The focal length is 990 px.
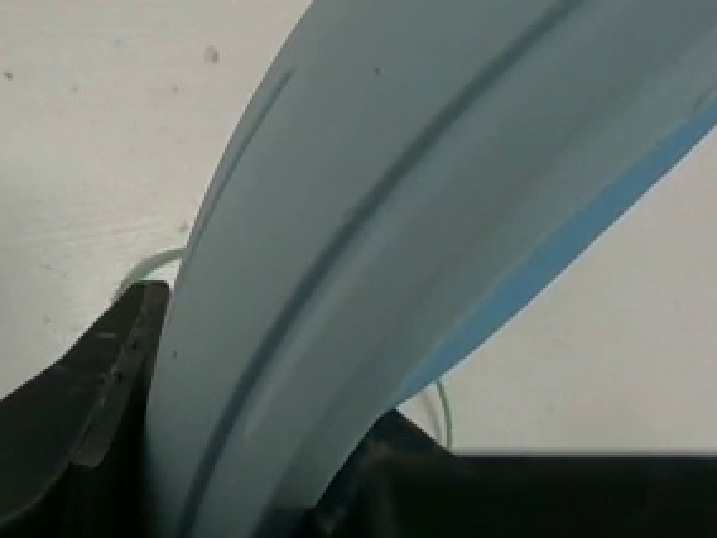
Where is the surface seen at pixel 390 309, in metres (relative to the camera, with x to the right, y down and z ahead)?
(0.002, 0.003, 0.072)

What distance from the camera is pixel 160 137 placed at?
0.433m

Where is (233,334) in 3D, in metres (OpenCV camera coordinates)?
(-0.011, 0.005, 0.082)

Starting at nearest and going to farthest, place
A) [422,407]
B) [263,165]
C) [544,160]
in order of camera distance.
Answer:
[544,160], [263,165], [422,407]

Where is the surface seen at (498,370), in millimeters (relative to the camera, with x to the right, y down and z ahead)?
(72, 52, 534)

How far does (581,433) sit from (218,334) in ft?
1.655

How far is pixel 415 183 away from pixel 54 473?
3.6cm

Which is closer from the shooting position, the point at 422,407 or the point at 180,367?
the point at 180,367

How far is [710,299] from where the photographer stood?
0.634 metres

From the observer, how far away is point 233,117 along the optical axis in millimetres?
455

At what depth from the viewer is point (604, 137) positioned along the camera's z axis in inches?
2.58

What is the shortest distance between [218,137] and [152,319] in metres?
0.334

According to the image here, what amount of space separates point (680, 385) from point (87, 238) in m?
0.374

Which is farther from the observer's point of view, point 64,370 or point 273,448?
point 64,370

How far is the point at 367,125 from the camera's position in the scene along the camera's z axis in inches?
2.98

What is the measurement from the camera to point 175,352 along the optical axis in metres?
0.092

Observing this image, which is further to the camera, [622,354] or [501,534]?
[622,354]

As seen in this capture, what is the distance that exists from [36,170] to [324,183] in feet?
1.148

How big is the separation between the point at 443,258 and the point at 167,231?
374 mm

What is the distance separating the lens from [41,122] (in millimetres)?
402

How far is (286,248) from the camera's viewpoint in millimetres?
79

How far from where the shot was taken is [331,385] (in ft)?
0.245

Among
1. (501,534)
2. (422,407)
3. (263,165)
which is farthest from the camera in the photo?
(422,407)
